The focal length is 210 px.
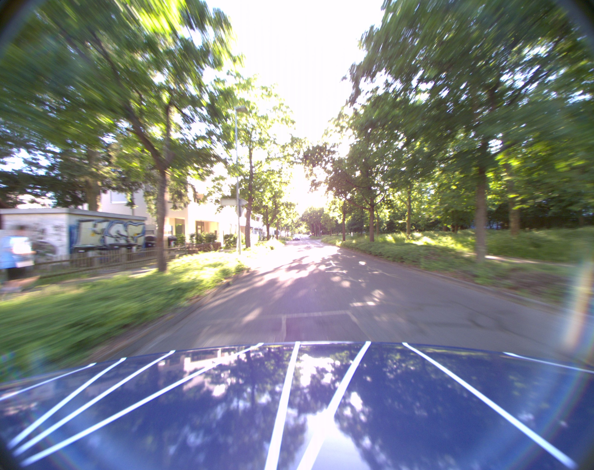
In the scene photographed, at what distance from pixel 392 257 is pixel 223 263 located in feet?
26.7

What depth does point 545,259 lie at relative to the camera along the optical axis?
8.63 m

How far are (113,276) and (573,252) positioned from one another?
1893cm

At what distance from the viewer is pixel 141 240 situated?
14.1 metres

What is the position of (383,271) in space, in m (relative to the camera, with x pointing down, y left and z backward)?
(1.49, -3.73, -9.06)

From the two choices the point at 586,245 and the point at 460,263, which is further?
the point at 586,245

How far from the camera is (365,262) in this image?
11.9 m

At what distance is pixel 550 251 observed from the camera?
8938 mm

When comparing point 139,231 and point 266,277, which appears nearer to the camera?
point 266,277

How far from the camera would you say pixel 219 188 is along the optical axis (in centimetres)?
1864

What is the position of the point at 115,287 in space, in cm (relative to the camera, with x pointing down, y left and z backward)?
(114, 412, -472)

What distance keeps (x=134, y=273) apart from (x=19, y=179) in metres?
12.9

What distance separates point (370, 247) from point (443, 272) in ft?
23.5

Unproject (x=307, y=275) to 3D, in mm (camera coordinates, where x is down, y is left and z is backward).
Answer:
(1540, -384, -8408)

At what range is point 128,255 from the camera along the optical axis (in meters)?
9.42

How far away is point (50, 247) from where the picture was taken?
950cm

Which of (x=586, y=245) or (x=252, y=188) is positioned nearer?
(x=586, y=245)

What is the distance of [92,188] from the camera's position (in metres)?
14.4

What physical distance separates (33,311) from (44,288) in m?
5.05

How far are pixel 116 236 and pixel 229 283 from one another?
9.82 metres

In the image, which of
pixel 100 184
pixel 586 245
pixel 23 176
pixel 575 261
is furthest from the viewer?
pixel 100 184

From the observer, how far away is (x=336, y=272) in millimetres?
8859

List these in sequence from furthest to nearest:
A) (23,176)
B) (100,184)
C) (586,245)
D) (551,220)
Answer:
1. (551,220)
2. (100,184)
3. (23,176)
4. (586,245)
